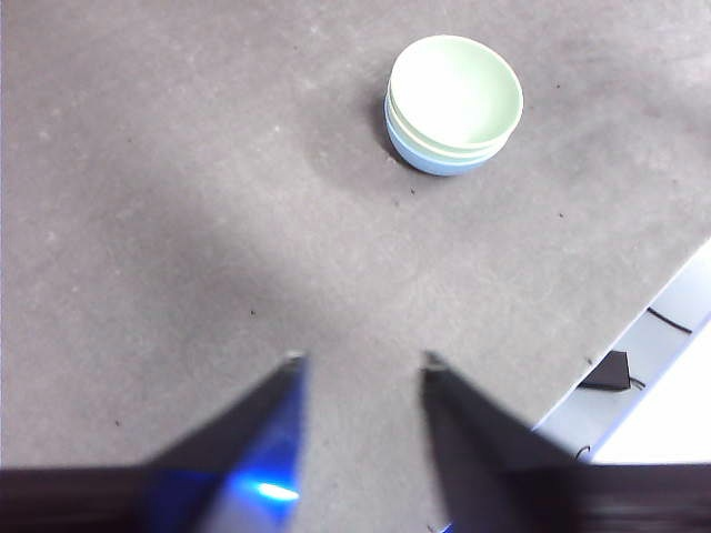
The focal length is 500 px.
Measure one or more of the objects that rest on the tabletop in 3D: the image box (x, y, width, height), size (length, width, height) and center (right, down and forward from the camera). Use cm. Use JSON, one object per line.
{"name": "blue bowl", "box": [384, 101, 107, 76], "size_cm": [12.4, 3.7, 3.9], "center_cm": [7.9, -12.2, 56.0]}

